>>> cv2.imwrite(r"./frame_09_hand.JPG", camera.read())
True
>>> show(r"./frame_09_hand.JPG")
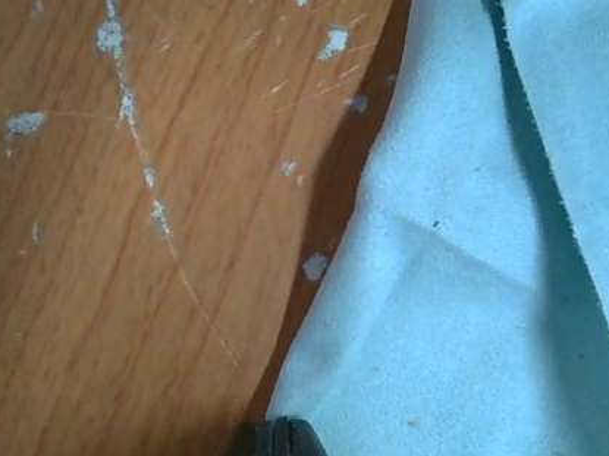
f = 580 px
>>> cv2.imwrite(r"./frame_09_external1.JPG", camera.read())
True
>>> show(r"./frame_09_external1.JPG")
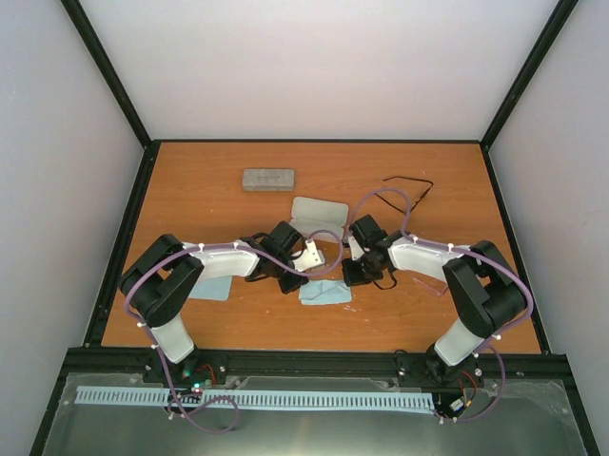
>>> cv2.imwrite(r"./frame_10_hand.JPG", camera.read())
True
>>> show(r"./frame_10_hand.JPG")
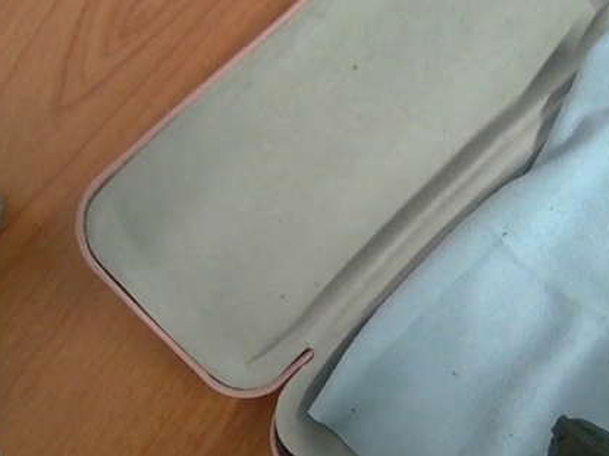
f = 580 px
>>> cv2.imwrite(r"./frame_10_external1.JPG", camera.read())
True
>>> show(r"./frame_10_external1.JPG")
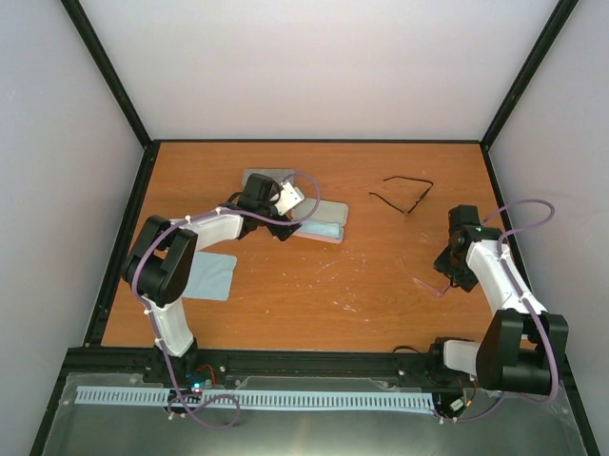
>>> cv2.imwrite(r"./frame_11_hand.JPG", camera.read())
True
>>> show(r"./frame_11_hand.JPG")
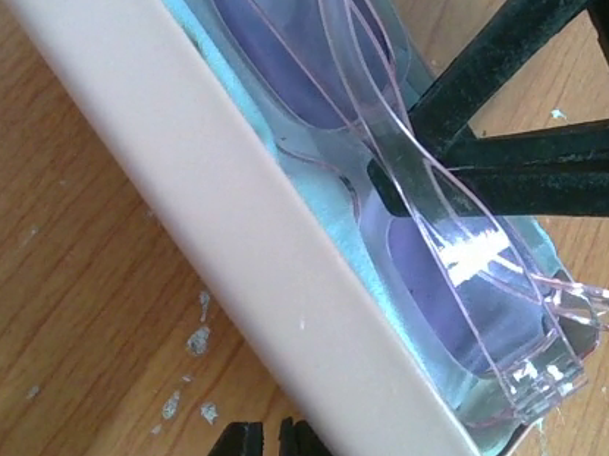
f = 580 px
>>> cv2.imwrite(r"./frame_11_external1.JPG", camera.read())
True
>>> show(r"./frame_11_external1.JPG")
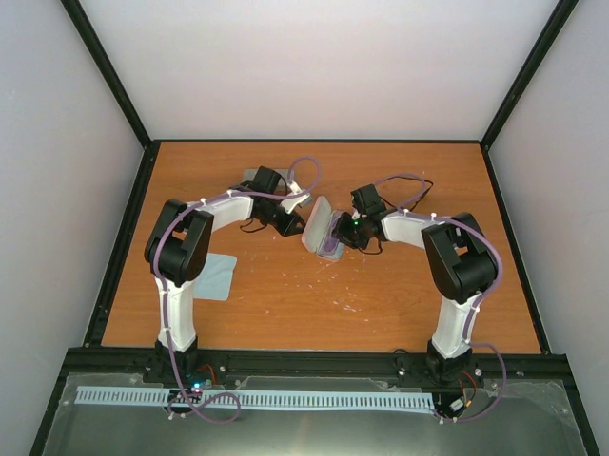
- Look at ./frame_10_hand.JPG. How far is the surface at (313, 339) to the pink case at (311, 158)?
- 4.8 cm
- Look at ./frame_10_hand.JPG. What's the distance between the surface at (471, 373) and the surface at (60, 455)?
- 11.5 cm
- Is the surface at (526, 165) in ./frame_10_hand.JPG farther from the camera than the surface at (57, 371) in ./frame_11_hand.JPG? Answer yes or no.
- Yes
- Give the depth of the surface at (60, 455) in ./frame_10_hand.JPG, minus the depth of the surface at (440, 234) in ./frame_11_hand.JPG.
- 2.4 cm
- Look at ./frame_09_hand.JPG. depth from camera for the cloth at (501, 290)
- 10.5 cm
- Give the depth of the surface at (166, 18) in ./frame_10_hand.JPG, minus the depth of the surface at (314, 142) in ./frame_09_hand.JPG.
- 10.0 cm
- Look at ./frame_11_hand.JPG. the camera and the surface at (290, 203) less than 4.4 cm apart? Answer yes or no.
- No
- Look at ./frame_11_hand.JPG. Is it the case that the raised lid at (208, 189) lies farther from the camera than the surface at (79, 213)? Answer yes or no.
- No
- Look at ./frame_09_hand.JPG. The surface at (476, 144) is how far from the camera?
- 10.6 cm
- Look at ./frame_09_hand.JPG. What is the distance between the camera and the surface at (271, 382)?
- 9.8 cm
